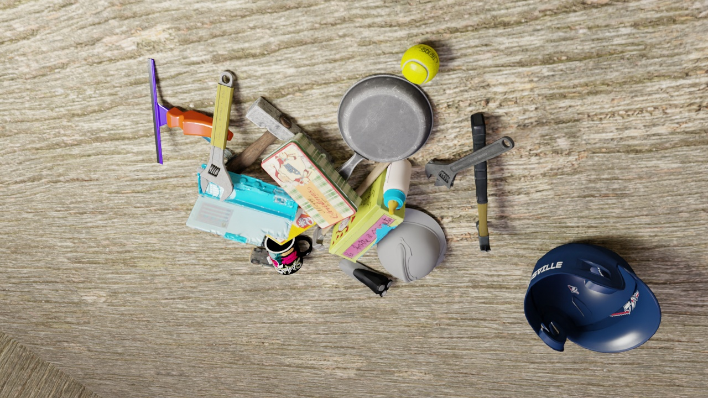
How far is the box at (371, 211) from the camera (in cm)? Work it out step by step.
Edges: (385, 184), (328, 249)
Real size ≈ 19.7 cm
Apparent size = √((385 - 328)² + (249 - 184)²) = 86 px
Focal length ≈ 510 px
Depth = focal length × real size / apparent size = 510 × 19.7 / 86 = 116.8 cm
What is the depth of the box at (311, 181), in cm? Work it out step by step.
Edges: (279, 147), (347, 217)
Real size ≈ 20.5 cm
Apparent size = √((347 - 279)² + (217 - 147)²) = 98 px
Depth = focal length × real size / apparent size = 510 × 20.5 / 98 = 106.7 cm
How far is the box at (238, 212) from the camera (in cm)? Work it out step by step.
Edges: (198, 189), (295, 218)
Real size ≈ 22.3 cm
Apparent size = √((295 - 198)² + (218 - 189)²) = 101 px
Depth = focal length × real size / apparent size = 510 × 22.3 / 101 = 112.6 cm
